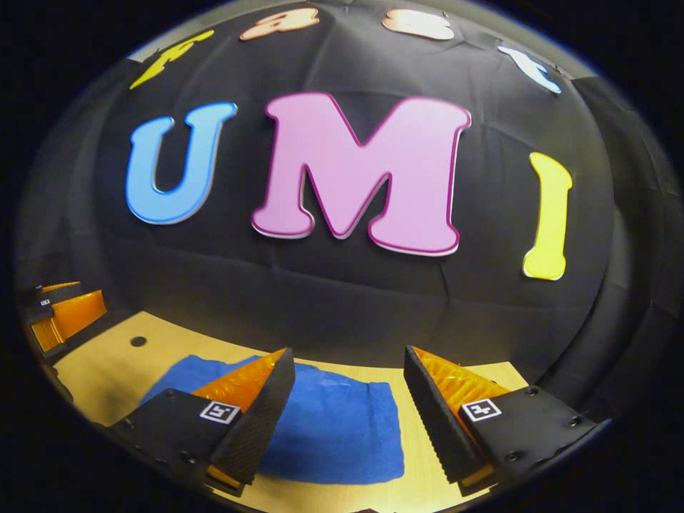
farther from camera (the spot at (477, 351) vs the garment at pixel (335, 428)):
The spot at (477, 351)
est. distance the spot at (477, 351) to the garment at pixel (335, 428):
384 millimetres
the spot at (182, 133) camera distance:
336 millimetres
